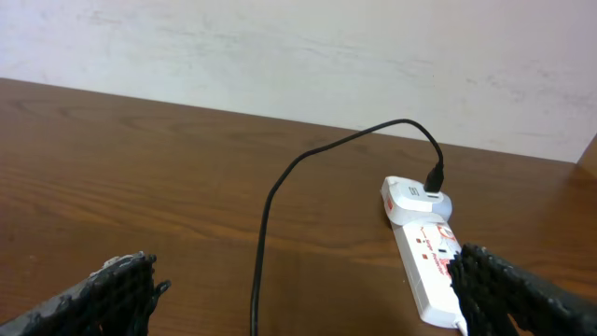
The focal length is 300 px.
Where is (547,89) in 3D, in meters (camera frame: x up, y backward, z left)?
(0.140, -0.543, -0.456)

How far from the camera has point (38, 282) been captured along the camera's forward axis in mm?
254

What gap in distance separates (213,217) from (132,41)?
406mm

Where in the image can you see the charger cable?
(262, 235)

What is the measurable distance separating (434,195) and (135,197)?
0.341 meters

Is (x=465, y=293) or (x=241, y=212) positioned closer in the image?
(x=465, y=293)

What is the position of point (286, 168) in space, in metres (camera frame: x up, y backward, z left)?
(-0.003, -0.451, 0.013)

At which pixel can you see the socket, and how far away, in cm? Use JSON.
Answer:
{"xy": [429, 261], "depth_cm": 29.5}

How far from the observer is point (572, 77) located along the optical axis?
1.741 ft

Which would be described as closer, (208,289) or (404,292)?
(208,289)

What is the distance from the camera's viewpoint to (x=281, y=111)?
60.1 centimetres

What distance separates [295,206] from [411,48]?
1.187 ft

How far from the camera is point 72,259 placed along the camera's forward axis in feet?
0.906

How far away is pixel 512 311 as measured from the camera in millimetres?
66

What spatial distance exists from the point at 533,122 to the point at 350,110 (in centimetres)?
35.2

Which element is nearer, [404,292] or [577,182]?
[404,292]

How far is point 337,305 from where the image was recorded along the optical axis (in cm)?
26.9

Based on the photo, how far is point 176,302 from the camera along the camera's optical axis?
0.828 feet

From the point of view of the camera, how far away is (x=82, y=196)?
34.9 cm
